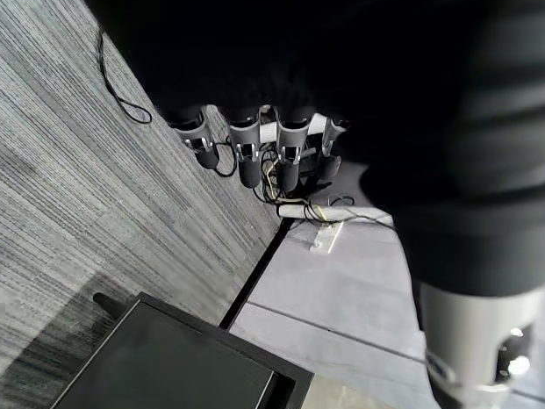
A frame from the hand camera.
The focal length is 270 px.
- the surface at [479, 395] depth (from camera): 3.1 inches.
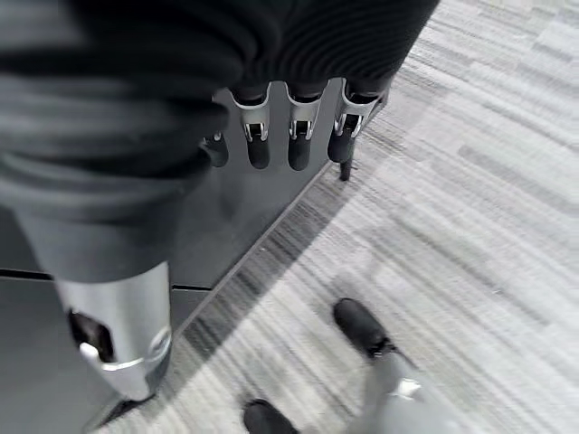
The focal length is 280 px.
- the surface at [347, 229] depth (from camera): 25.6 inches.
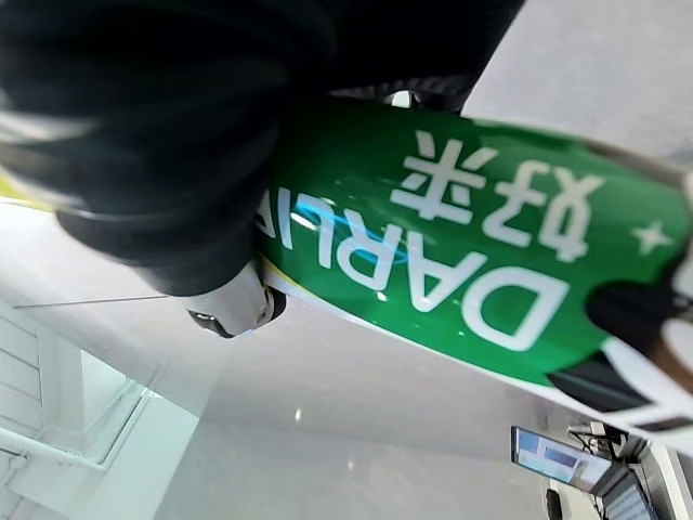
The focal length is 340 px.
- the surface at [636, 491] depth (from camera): 27.6 inches.
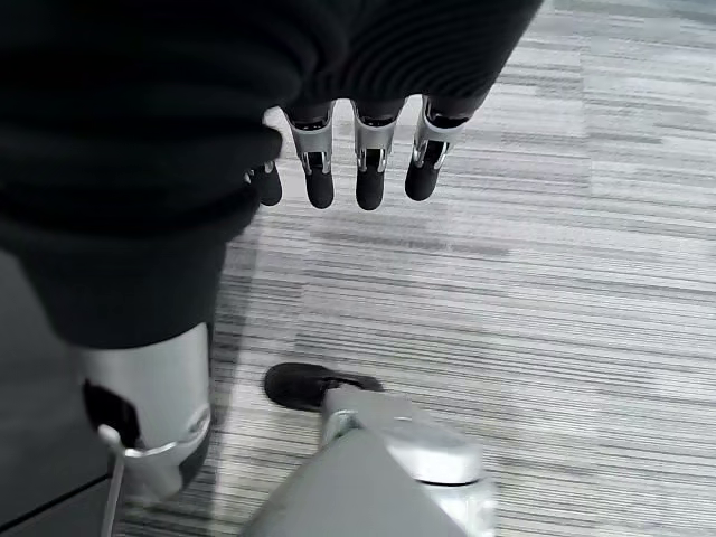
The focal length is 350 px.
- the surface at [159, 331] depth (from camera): 2.7 inches.
